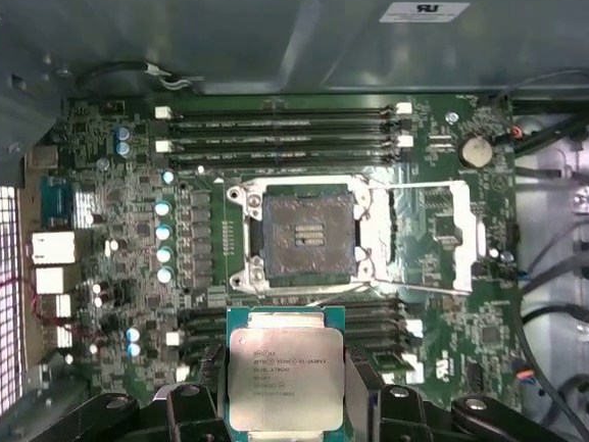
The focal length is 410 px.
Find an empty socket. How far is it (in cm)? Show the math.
Location: (306, 233)
Opposite edges: (264, 238), (355, 234)
Span in pixels = √((355 - 264)² + (238 - 234)²) = 91 px
True span ≈ 5.9 cm
Distance from the camera = focal length × true span / span in pixels = 410 × 5.9 / 91 = 26.6 cm
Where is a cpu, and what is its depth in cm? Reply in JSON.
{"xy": [285, 365], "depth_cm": 14.9}
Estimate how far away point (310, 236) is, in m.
0.259
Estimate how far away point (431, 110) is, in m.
0.268
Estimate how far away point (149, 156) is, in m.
0.254
